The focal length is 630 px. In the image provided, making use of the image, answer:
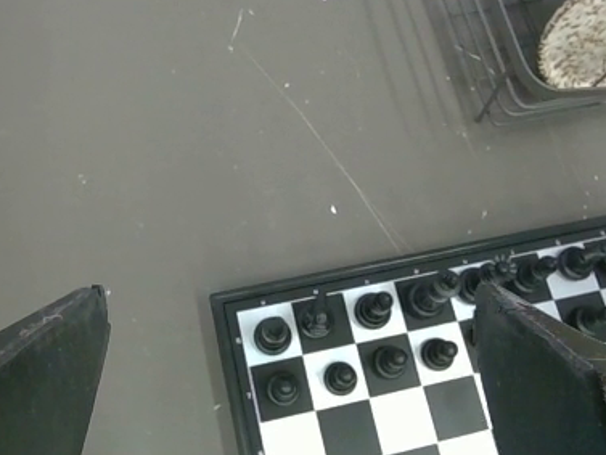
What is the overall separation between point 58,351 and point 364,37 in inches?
17.33

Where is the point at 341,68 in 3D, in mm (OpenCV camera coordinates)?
(30, -126, 498)

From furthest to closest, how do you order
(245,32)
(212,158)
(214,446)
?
(245,32) > (212,158) > (214,446)

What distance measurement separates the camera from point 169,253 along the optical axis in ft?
1.435

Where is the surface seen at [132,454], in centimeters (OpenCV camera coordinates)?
(-10.8, 14.4, 39.5)

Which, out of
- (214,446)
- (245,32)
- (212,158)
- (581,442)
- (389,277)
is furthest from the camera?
(245,32)

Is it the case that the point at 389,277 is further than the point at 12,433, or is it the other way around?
the point at 389,277

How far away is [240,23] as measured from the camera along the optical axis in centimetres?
50.1

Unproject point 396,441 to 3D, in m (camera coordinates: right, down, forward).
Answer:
(0.058, 0.133, 0.394)

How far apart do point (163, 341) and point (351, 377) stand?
0.422ft

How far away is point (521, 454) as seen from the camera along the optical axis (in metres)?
0.118

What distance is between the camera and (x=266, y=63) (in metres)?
0.492

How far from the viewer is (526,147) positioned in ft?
1.617

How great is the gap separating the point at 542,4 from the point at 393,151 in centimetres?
19.1

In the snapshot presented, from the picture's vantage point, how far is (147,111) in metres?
0.469

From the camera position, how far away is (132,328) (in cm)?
41.9

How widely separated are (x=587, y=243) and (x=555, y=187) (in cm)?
5.5

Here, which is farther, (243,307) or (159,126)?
(159,126)

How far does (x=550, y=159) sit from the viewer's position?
0.492 meters

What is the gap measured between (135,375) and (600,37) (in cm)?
39.2

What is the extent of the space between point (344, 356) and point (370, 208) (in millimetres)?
114

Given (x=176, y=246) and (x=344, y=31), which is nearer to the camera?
(x=176, y=246)

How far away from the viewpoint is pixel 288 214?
45.5cm
